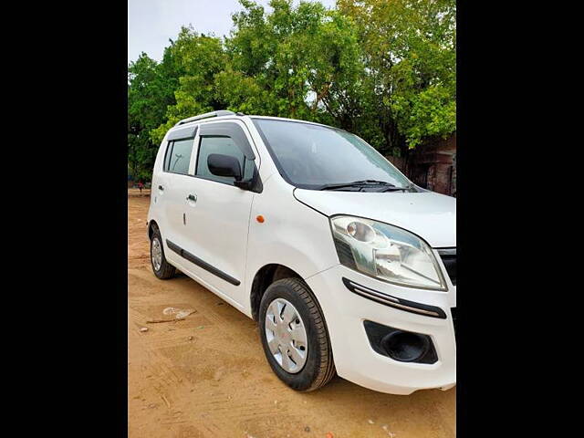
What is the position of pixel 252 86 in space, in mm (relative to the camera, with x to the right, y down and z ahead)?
(-1194, -3992, 10617)

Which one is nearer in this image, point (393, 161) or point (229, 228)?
point (229, 228)

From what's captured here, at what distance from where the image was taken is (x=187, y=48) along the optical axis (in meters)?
13.1

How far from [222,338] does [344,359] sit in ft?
4.36

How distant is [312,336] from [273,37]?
36.6 feet

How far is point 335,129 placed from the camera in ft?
10.6

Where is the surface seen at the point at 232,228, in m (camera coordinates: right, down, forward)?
(-0.43, 0.07, 2.54)

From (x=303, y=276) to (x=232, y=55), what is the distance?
12063mm

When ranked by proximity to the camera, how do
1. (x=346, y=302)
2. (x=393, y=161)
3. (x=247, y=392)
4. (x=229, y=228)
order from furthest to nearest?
(x=393, y=161) → (x=229, y=228) → (x=247, y=392) → (x=346, y=302)

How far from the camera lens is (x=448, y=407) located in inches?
81.0

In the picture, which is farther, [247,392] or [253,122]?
[253,122]

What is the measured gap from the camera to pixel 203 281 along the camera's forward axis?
302cm

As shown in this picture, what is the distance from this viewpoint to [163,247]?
12.6ft

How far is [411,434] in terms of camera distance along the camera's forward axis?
6.06 ft

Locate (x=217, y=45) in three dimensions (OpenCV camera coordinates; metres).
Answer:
(-2.57, -6.01, 12.21)

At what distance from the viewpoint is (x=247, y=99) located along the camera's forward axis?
10797mm

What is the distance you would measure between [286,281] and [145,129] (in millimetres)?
19691

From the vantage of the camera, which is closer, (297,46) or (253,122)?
(253,122)

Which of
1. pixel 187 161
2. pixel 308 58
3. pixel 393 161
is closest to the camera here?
pixel 187 161

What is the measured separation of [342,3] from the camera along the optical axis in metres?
13.4

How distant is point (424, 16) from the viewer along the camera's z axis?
12297 mm

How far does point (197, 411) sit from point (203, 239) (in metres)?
1.34

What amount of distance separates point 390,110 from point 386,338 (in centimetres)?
1236
